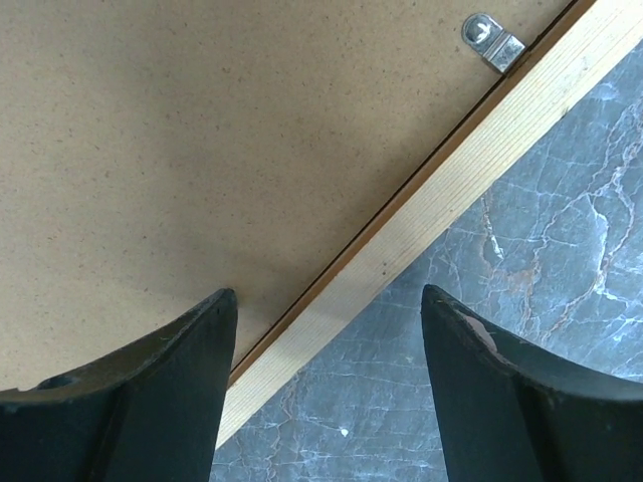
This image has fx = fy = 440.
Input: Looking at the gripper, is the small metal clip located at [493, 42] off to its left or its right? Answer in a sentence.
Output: In the photo, the small metal clip located at [493, 42] is found to the right of the gripper.
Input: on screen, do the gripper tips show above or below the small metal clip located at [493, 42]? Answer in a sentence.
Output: The gripper tips appear below the small metal clip located at [493, 42] in the photo.
